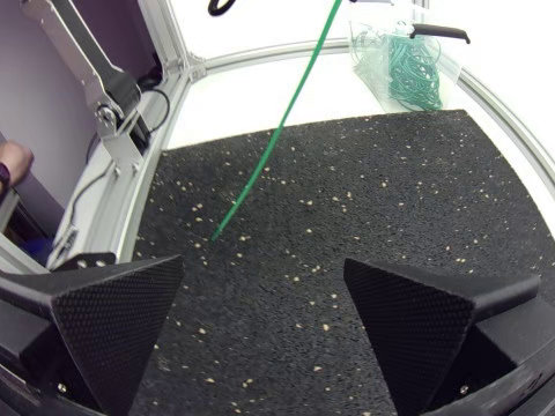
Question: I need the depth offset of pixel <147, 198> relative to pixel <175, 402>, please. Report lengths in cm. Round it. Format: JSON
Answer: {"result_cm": 18}

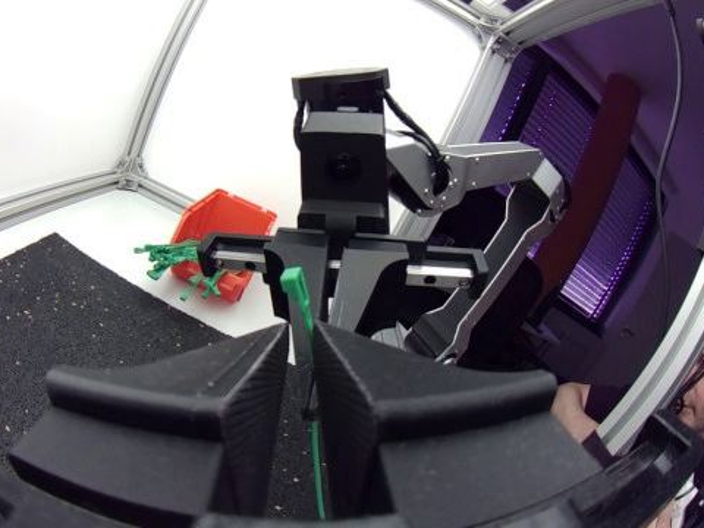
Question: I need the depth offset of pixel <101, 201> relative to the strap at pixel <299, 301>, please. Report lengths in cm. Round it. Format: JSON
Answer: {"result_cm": 47}

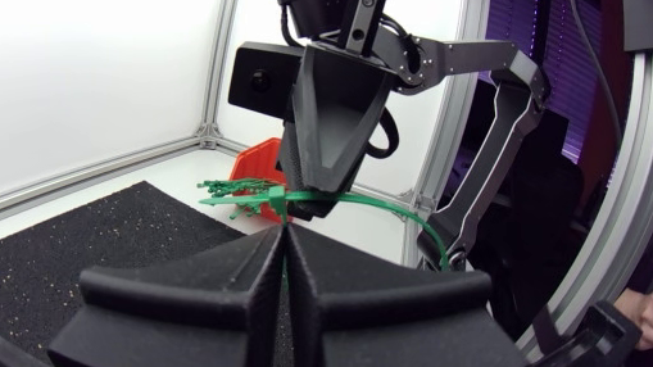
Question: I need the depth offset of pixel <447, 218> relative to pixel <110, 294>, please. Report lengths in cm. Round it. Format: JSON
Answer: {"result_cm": 38}

